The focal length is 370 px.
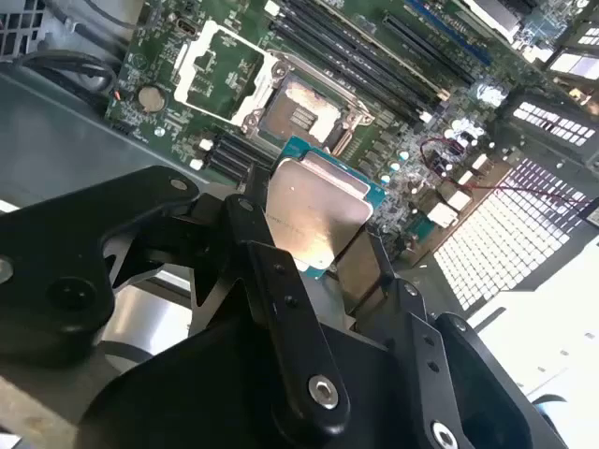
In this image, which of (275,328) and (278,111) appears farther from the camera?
(278,111)

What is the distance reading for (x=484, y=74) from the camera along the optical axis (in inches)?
11.64

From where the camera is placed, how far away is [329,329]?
8.7 cm

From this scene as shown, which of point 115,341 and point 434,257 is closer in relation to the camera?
point 434,257

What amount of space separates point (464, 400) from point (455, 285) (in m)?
0.22

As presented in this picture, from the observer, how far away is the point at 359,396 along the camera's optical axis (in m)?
0.07

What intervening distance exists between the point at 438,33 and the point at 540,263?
183mm

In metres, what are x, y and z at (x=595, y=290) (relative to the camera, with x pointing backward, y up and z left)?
(-0.450, -0.082, -0.365)

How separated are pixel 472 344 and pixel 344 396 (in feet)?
0.18

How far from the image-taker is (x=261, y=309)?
76 millimetres

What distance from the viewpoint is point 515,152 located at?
11.88 inches

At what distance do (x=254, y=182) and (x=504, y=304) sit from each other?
200 mm

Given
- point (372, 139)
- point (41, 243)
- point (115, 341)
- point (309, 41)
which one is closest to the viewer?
point (41, 243)

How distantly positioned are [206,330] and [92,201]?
3.9 centimetres

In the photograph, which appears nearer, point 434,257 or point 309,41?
point 309,41

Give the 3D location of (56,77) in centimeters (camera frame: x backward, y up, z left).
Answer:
(-30.9, 12.4, 20.4)

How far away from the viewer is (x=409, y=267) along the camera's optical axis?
343mm

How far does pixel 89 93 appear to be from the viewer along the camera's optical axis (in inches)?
12.41

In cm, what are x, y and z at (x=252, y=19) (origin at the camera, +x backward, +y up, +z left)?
(-27.5, 15.3, 3.5)

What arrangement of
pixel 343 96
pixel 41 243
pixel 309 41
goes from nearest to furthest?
pixel 41 243 < pixel 309 41 < pixel 343 96

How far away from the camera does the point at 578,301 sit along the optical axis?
0.46m

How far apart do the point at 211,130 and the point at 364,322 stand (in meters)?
0.24

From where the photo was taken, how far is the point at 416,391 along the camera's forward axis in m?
0.07
